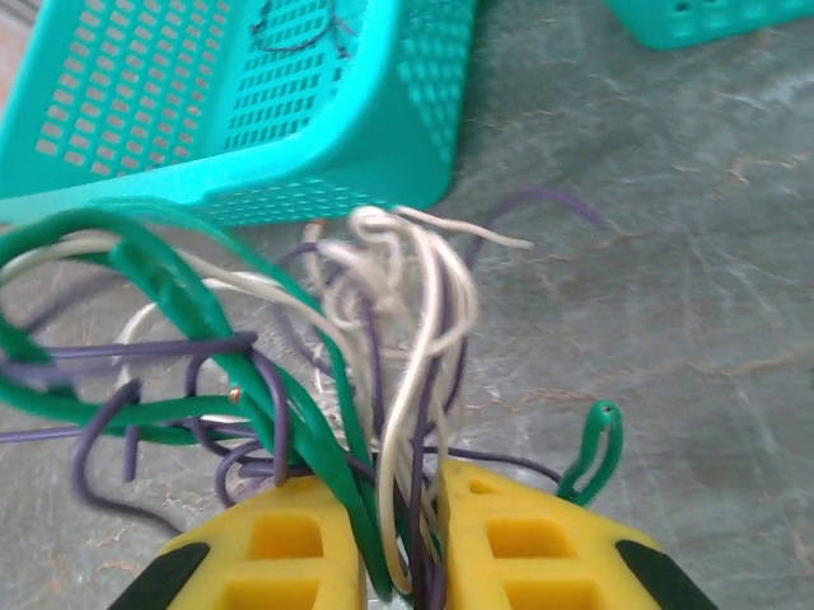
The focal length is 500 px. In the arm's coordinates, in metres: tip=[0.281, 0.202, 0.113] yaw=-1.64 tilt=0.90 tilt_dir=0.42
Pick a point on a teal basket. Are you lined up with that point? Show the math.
Teal basket: at (145, 98)
Going straight down, the gripper lands at: (558, 475)
Gap right in the picture ≈ -0.226 m
Gap up in the picture ≈ 0.223 m
Picture right, in the arm's axes = (cos(yaw), sin(yaw)) = (cos(-1.64), sin(-1.64)) = (-0.069, -0.998)
Picture up, in the arm's axes = (-sin(yaw), cos(yaw)) = (0.998, -0.069)
Move = gap right * picture right + gap up * picture up = -0.226 * (-0.069, -0.998) + 0.223 * (0.998, -0.069) = (0.238, 0.210) m
Goal = tip + move = (0.281, 0.202) + (0.238, 0.210) = (0.519, 0.412) m
Length of the move = sqrt(0.238^2 + 0.210^2) = 0.317 m
Lined up (within 0.02 m)? 0.317 >= 0.02, so no
